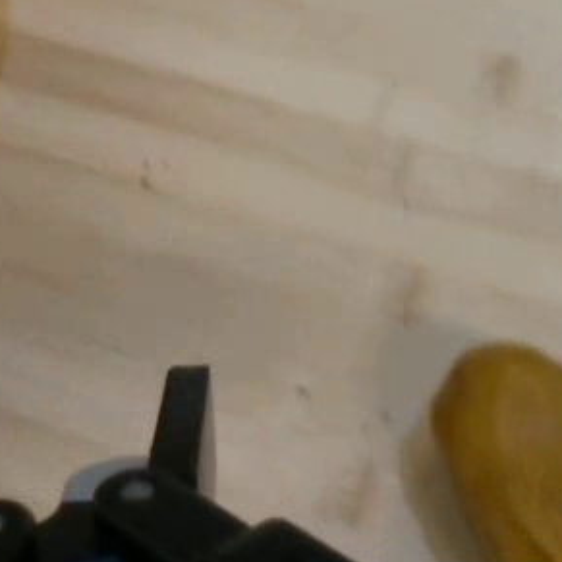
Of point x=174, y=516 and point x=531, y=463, point x=531, y=463 is lower.
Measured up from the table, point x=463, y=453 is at 4.5 centimeters.
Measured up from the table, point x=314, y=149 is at 0.0 centimeters.
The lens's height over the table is 37.9 centimeters.
